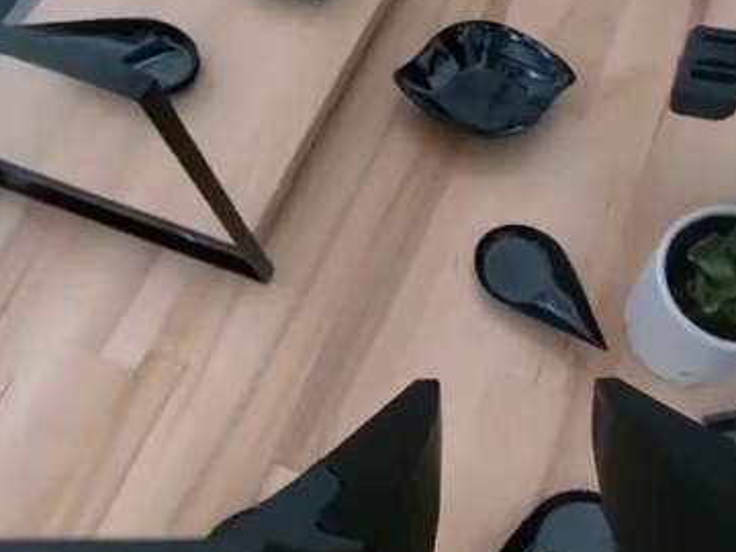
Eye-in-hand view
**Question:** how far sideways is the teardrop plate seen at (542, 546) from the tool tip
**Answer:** Right 3.0 cm

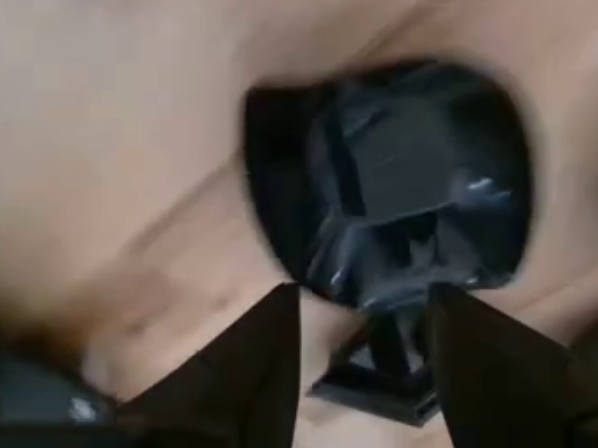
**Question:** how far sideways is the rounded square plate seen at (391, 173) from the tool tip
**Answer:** Right 1.1 cm

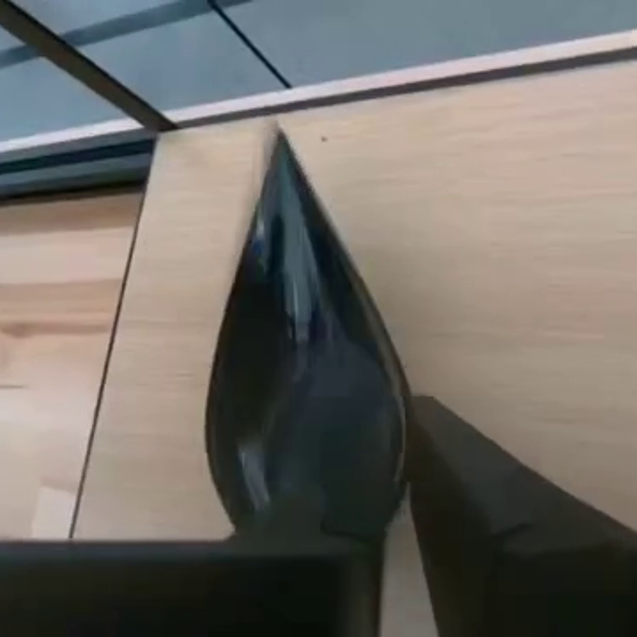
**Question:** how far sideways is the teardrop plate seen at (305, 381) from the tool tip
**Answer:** Left 2.0 cm

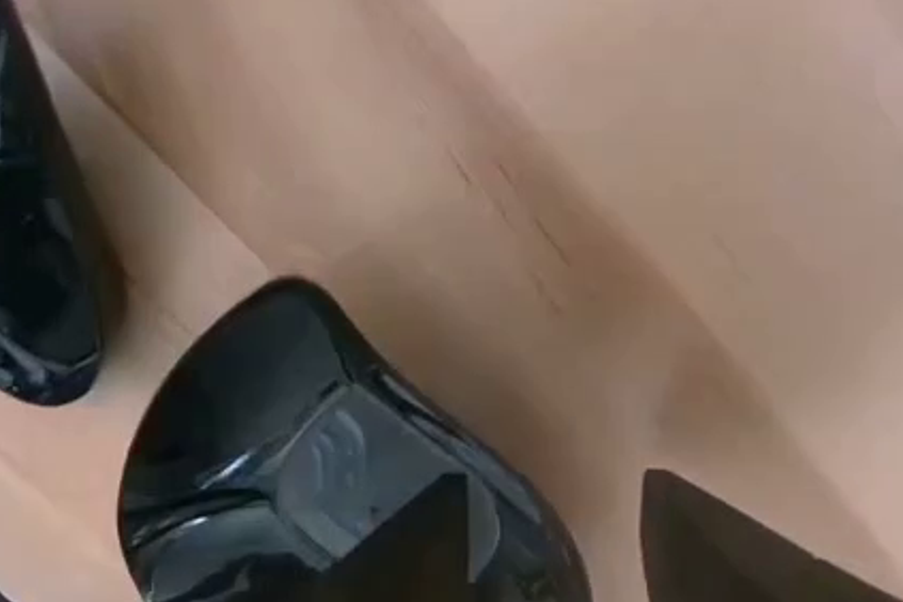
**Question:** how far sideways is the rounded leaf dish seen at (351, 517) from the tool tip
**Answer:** Left 3.3 cm

